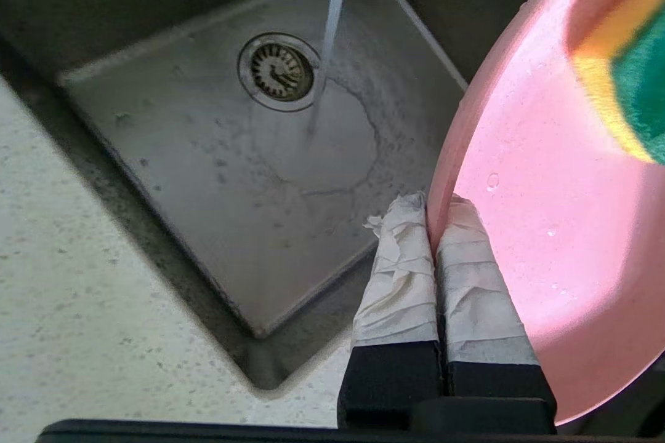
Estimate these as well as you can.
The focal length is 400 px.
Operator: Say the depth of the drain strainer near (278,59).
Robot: about 57.0 centimetres
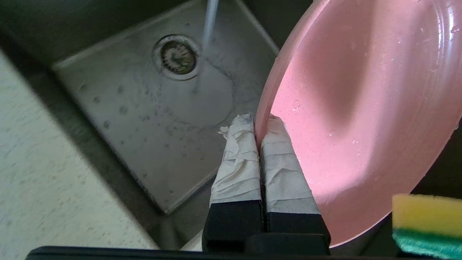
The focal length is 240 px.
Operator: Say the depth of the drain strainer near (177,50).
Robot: about 57.7 centimetres
